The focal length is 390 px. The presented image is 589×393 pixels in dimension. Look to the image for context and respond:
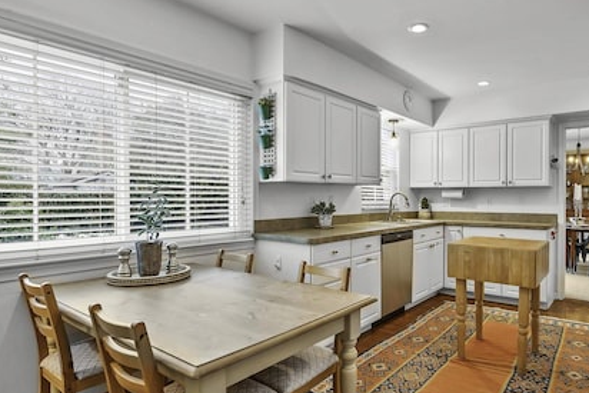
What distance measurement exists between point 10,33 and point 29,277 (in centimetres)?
127

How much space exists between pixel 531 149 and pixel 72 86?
4418 millimetres

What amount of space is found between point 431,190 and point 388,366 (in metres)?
3.22

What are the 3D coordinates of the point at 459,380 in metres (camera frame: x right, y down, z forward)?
(1.12, 1.25, 2.51)

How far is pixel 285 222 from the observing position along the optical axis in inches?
147

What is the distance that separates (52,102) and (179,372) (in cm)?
187

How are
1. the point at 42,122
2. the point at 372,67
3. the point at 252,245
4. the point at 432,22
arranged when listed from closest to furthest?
the point at 42,122 < the point at 432,22 < the point at 252,245 < the point at 372,67

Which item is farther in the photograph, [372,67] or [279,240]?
[372,67]

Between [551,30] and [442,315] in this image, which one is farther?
[442,315]

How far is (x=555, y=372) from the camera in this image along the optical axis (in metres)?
2.51

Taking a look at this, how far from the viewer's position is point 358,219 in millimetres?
4589

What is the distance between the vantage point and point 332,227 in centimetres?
393

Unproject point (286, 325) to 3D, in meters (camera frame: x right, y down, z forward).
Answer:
(-0.02, 0.50, 1.55)

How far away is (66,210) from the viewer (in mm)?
2537

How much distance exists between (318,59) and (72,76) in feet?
6.01

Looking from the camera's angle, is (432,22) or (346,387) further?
(432,22)

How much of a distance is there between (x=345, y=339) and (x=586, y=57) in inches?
141

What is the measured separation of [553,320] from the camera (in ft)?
11.5

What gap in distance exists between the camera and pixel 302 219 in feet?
12.8

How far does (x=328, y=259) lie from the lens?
10.5 feet

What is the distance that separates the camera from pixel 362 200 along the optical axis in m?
4.74

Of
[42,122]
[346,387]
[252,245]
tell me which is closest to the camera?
[346,387]

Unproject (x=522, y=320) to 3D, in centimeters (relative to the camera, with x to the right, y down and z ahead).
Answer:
(160, 88, 253)
